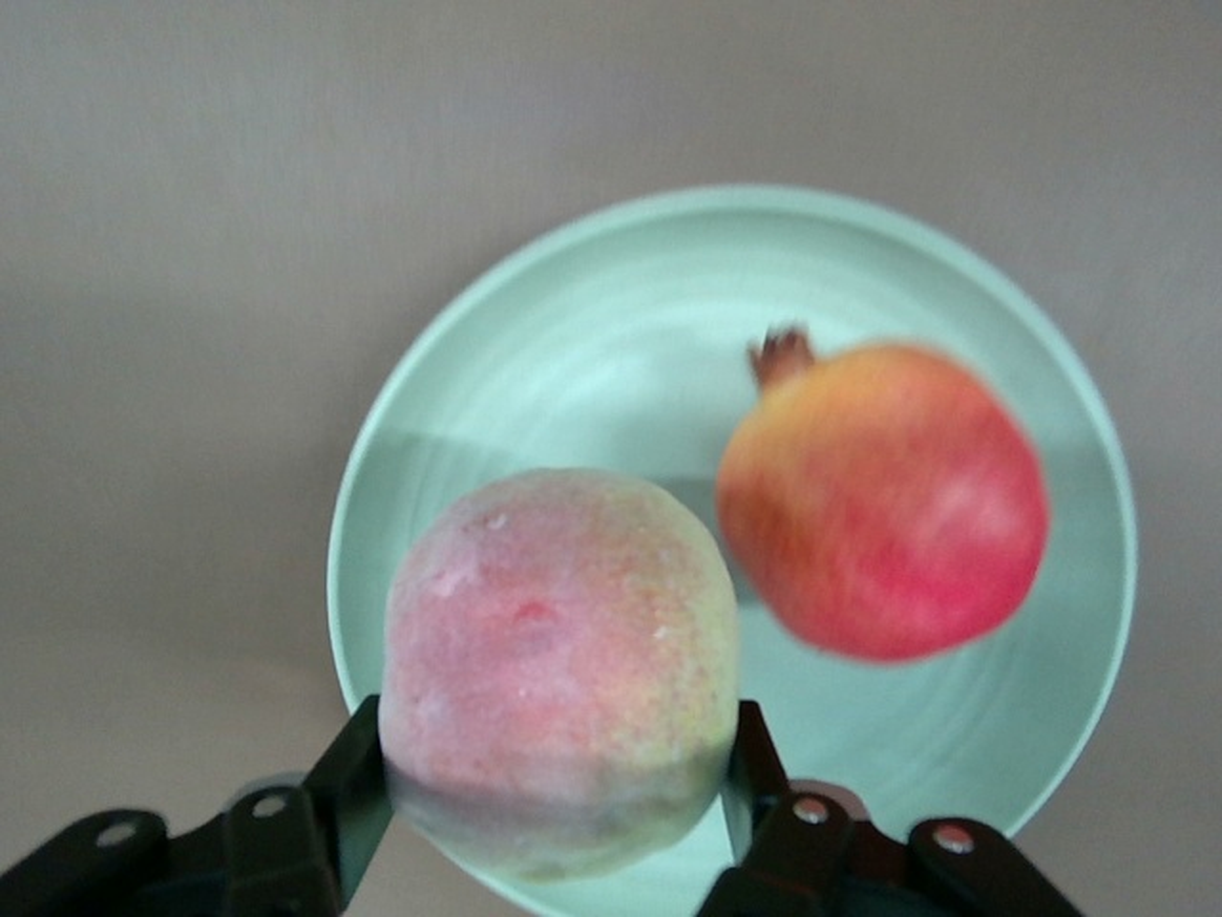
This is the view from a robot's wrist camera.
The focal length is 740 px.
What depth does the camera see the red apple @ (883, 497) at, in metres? It's about 0.153 metres away.
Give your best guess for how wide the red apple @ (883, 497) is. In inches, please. The red apple @ (883, 497): about 2.9 inches.
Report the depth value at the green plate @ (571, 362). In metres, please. Maybe 0.209 metres.
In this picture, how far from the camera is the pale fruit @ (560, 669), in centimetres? 11.4 centimetres.
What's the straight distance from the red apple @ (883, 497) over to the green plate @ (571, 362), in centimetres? Roughly 9.5 centimetres.
